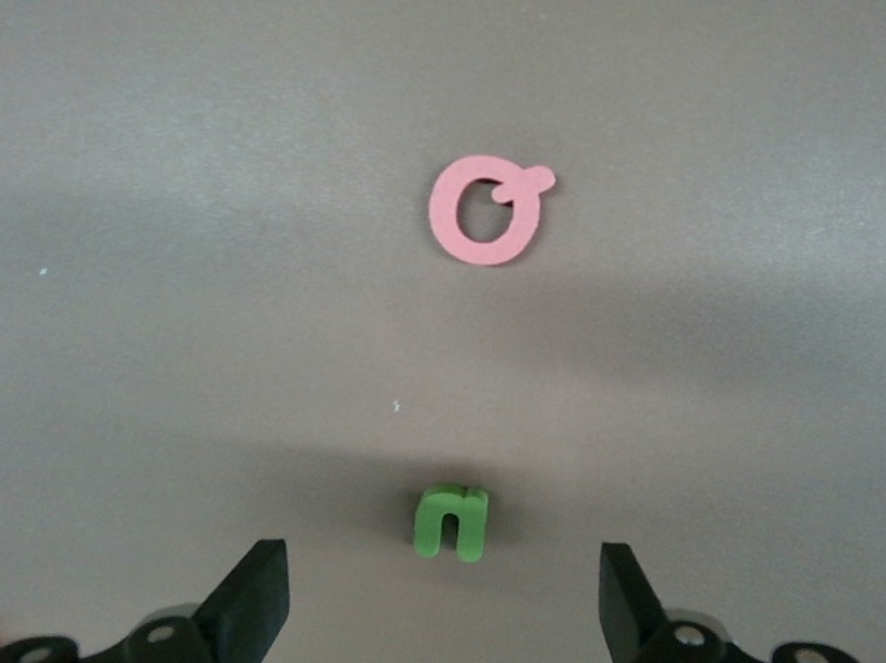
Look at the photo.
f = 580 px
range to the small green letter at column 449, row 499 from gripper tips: 0.030 m
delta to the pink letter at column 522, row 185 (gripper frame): right 0.023 m, up 0.113 m and forward 0.015 m
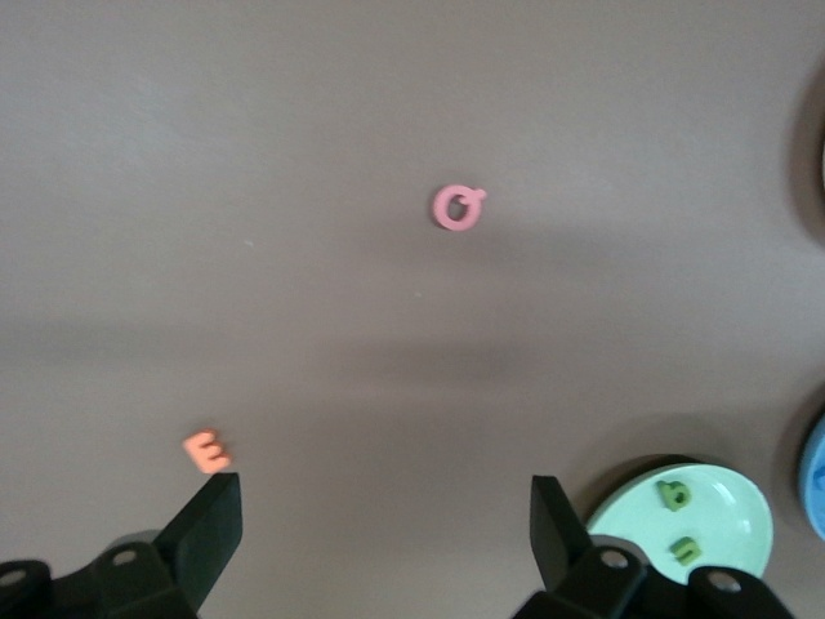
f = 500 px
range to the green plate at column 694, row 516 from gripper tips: 0.433 m
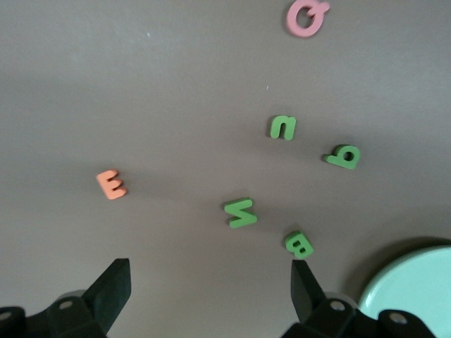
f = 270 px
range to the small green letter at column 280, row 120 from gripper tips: 0.173 m
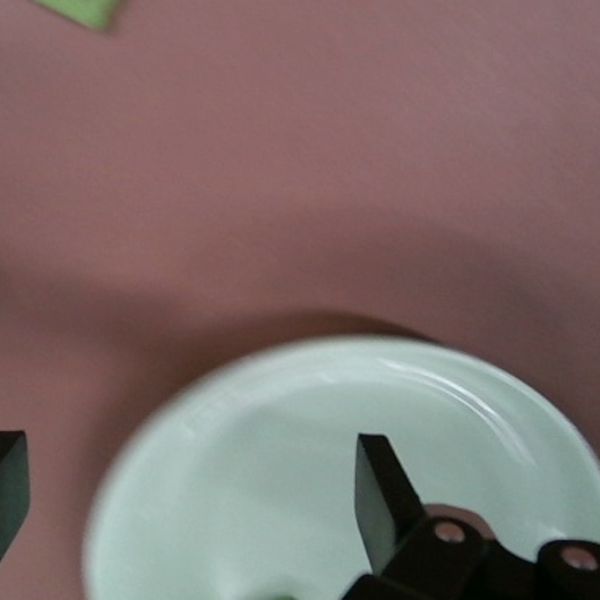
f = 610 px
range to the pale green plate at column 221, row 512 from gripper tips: 0.096 m
